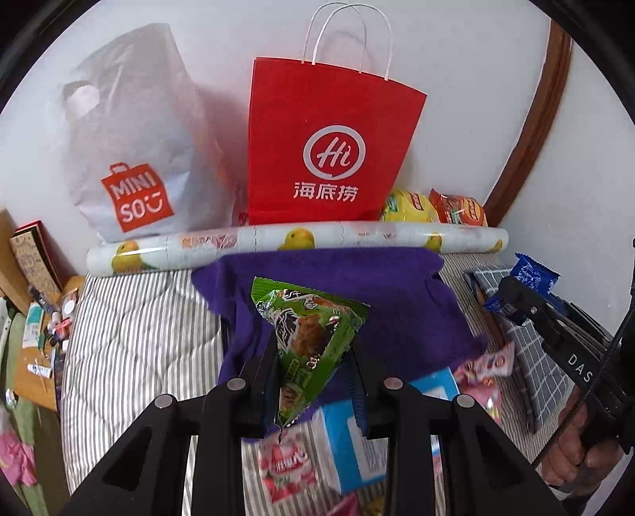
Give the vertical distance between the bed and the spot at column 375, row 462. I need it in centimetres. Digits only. 6.1
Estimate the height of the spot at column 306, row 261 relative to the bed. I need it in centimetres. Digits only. 2.6
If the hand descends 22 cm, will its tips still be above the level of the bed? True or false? False.
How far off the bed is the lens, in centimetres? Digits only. 27.9
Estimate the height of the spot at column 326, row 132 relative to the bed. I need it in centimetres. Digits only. 18.6
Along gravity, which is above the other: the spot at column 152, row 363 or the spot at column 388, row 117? spot at column 388, row 117
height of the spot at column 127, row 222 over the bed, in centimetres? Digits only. 8.3
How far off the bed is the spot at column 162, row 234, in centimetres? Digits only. 5.6
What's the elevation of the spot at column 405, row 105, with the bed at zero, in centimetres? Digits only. 24.7
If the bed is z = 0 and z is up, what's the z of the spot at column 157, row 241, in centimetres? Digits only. 5.6
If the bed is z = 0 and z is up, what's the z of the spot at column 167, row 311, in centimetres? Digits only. 0.0
